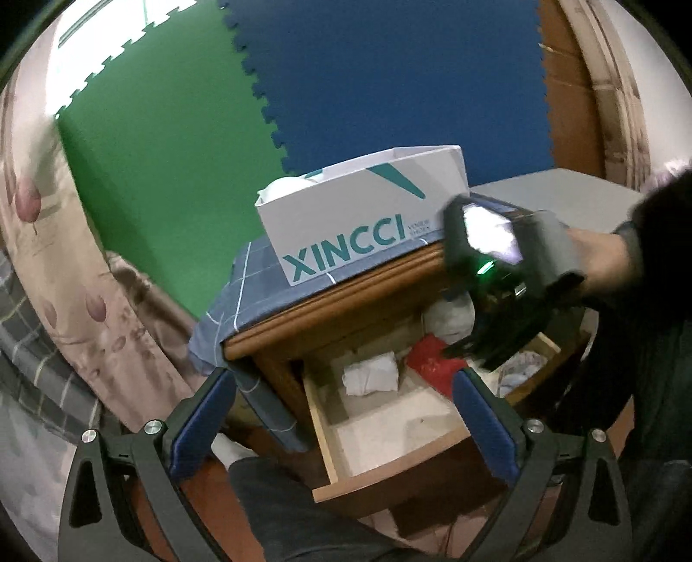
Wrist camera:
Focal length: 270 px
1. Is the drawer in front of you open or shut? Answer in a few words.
It's open.
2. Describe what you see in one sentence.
A wooden table with a blue cloth and a white XINCCI box on top has its drawer pulled open to show a few folded cloth-like items, while a person's arm reaches in from the right holding a dark device, in front of green and blue panels.
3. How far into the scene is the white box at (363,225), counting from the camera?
About 32.4 cm
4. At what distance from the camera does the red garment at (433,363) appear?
About 39.4 cm
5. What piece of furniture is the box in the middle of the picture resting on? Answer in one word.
Table
